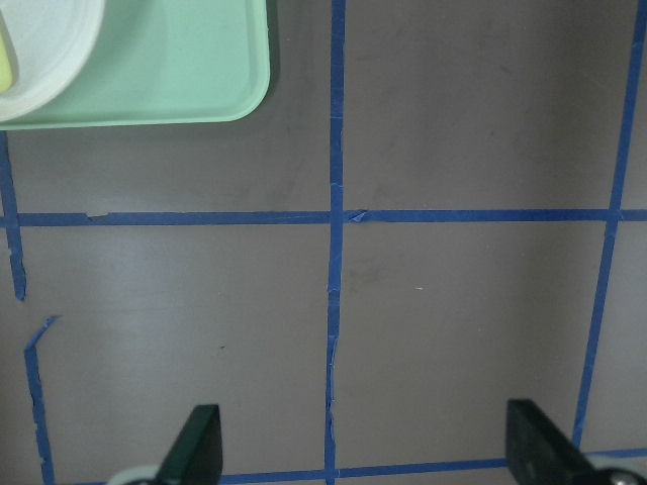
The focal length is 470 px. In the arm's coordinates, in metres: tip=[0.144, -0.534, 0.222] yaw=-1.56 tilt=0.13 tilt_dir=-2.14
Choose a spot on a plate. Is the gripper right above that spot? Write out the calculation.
Plate: at (53, 35)
Where the gripper would land: (313, 267)
Error right in the picture ≈ -0.175 m
Error up in the picture ≈ 0.174 m
Picture right, in the arm's axes = (cos(yaw), sin(yaw)) = (cos(-1.56), sin(-1.56)) = (0.011, -1.000)
Picture up, in the arm's axes = (-sin(yaw), cos(yaw)) = (1.000, 0.011)
Move = error right × picture right + error up × picture up = -0.175 × (0.011, -1.000) + 0.174 × (1.000, 0.011) = (0.172, 0.177) m
Goal = tip + move = (0.144, -0.534) + (0.172, 0.177) = (0.316, -0.357) m
Distance to move = √(0.172² + 0.177²) = 0.247 m
Lined up (within 0.02 m)? 0.247 ≥ 0.02, so no
